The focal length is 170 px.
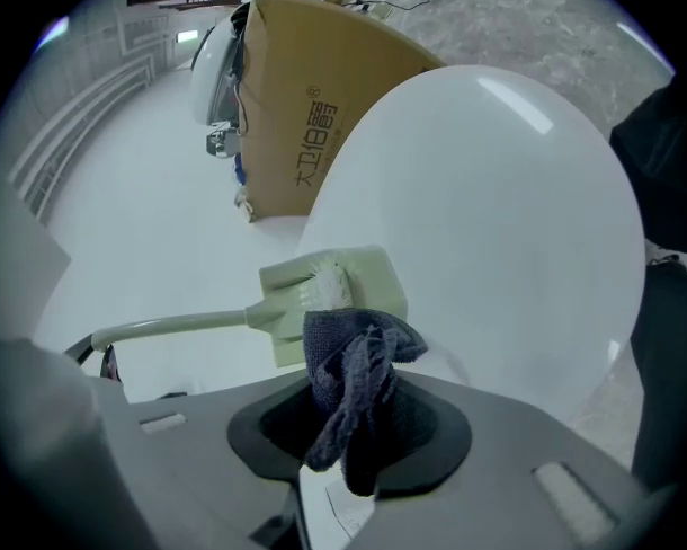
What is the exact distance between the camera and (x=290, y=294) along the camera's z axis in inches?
6.11

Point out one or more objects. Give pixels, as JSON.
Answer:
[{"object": "dark blue cloth", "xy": [356, 367]}]

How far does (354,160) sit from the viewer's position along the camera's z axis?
0.18m

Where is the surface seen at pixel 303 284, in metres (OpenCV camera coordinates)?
(-0.037, 0.009, 0.155)

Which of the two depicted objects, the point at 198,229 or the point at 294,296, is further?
the point at 198,229

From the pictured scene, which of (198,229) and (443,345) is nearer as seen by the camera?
(443,345)

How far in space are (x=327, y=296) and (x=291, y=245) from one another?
2.433 feet

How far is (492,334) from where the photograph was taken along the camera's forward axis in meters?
0.08

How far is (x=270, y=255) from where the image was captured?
745 mm

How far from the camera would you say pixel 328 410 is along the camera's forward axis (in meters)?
0.07

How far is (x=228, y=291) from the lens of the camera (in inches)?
24.80

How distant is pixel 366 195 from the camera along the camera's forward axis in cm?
17.3

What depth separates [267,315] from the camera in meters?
0.15

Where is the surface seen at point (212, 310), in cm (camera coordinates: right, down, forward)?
(-53.1, 13.7, 58.3)

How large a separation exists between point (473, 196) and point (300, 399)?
14.9 cm

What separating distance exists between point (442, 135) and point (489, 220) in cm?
7.0

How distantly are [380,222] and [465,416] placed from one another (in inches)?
6.23
